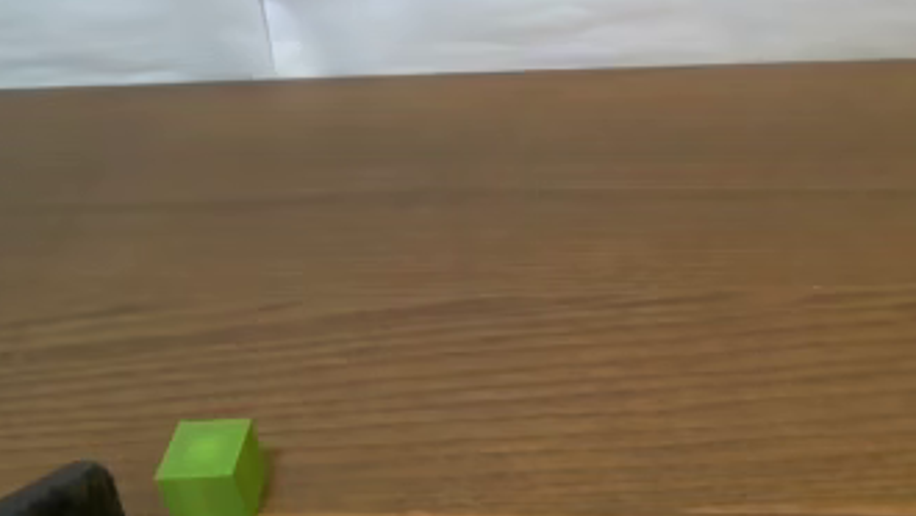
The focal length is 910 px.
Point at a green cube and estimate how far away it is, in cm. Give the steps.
Position in the image: (215, 464)
Edges: (156, 474), (265, 474)
Size in pixels = 265 - 156 = 109 px
Actual size ≈ 3.5 cm
Depth = focal length * actual size / size in pixels = 910 * 3.5 / 109 = 29.2 cm
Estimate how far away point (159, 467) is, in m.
0.343
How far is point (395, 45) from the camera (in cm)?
63.7
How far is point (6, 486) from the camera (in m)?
0.338
